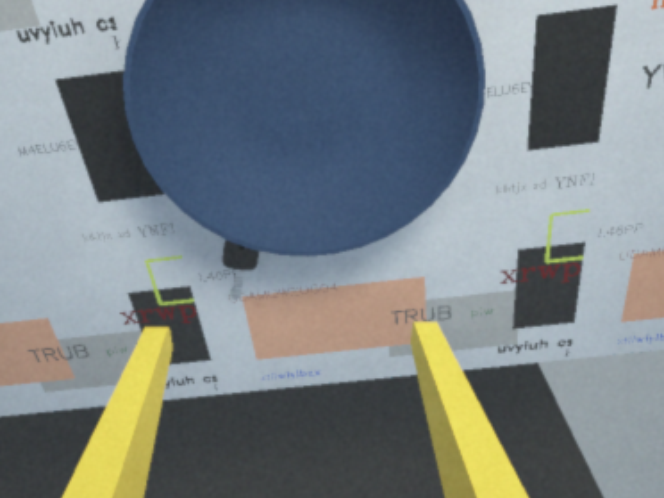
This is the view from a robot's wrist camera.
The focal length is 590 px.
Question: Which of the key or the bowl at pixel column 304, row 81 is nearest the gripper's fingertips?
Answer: The bowl.

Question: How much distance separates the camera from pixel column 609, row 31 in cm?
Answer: ~29.2 cm.

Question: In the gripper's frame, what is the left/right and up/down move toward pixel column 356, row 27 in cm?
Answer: Right 3.3 cm, up 4.8 cm.

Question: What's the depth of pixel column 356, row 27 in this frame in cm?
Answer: ~28.6 cm.

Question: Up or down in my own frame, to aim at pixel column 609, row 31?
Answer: Up.

